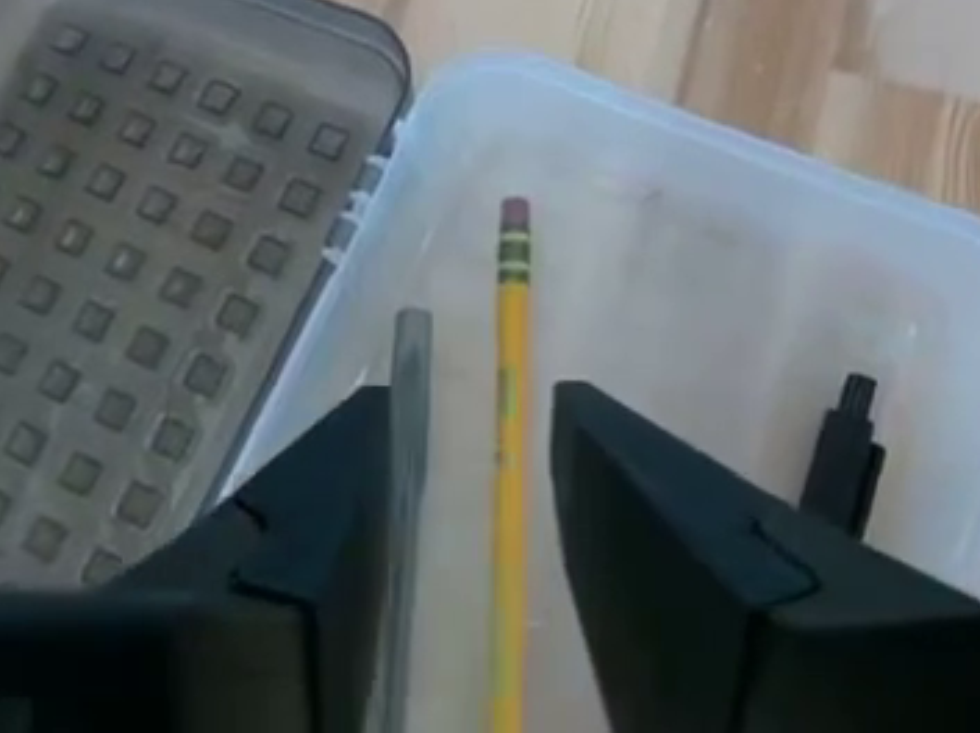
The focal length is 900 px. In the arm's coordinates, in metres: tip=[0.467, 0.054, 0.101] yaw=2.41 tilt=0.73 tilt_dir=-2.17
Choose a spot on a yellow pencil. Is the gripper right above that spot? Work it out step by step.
Yellow pencil: at (512, 456)
Where the gripper would land: (496, 517)
Gap right in the image: about 0.004 m
Gap up in the image: about 0.013 m
Image right, in the arm's axes = (cos(yaw), sin(yaw)) = (cos(2.41), sin(2.41)) = (-0.744, 0.668)
Image up, in the arm's axes = (-sin(yaw), cos(yaw)) = (-0.668, -0.744)
Move = gap right * image right + gap up * image up = 0.004 * (-0.744, 0.668) + 0.013 * (-0.668, -0.744) = (-0.012, -0.007) m
New position = tip + move = (0.467, 0.054) + (-0.012, -0.007) = (0.455, 0.047) m
Length of the move = sqrt((-0.012)^2 + (-0.007)^2) = 0.014 m
Lined up (within 0.02 m)? 0.014 < 0.02, so yes
